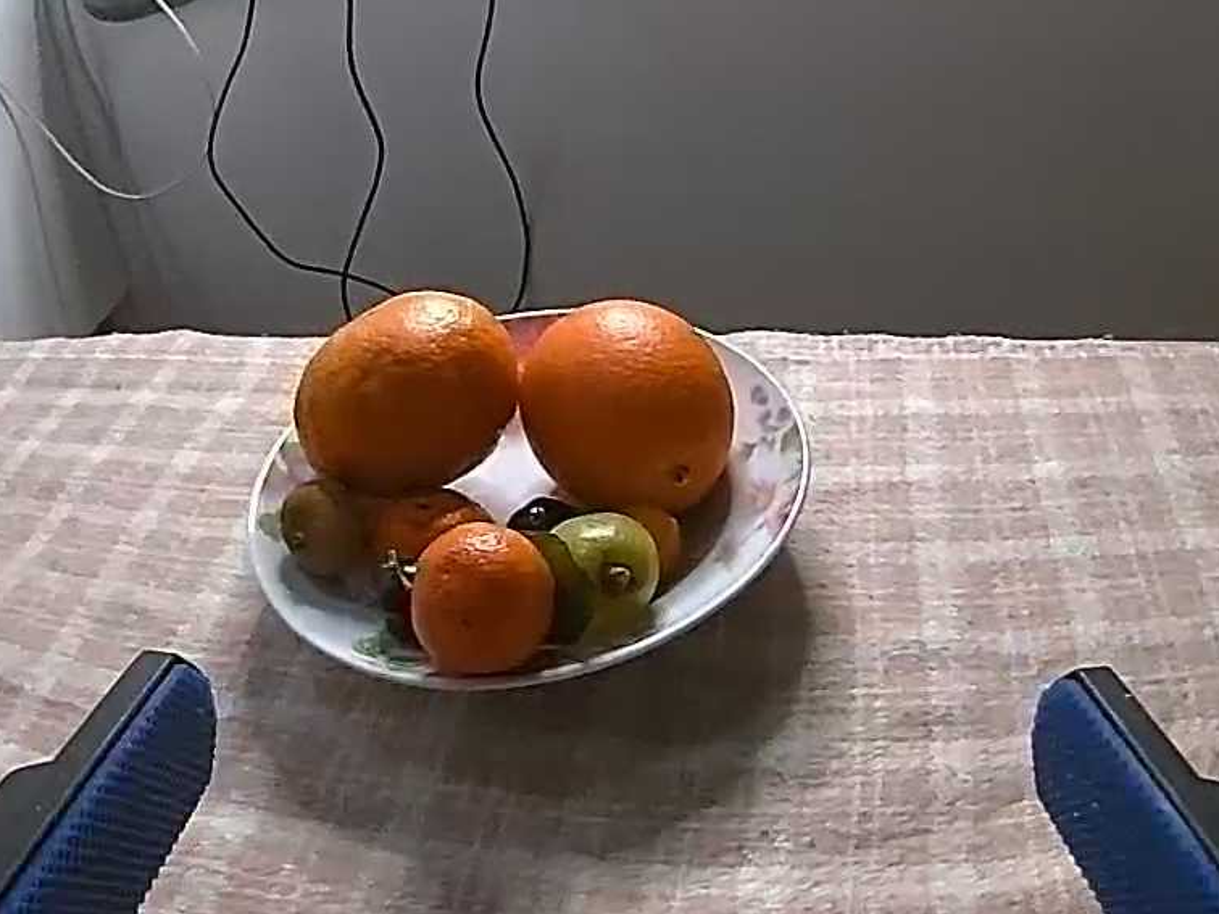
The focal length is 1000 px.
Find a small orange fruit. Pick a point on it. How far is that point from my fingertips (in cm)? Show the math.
Where the fingertips would meet: pixel (626, 660), depth ≈ 12.9 cm
Small orange fruit: pixel (479, 594), depth ≈ 22.8 cm
Ahead = object depth - fingertip depth = 22.8 - 12.9 = 9.9 cm
Right of the fingertips ≈ -3.3 cm
Down from the fingertips ≈ 1.2 cm
Straight-line distance = √(ahead² + right² + down²) = √(9.9² + (-3.3)² + 1.2²) = 10.5 cm
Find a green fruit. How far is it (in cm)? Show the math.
Position in the image: (613, 550)
Opposite edges: (599, 513), (626, 639)
Span in the image = √((626 - 599)² + (639 - 513)²) = 129 px
Physical span ≈ 3.4 cm
Distance = focal length · physical span / span in the image = 1000 · 3.4 / 129 = 26.4 cm
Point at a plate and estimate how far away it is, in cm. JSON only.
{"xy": [766, 477], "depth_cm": 30.1}
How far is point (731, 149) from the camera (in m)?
0.662
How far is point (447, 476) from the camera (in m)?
0.300
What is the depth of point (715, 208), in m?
0.689
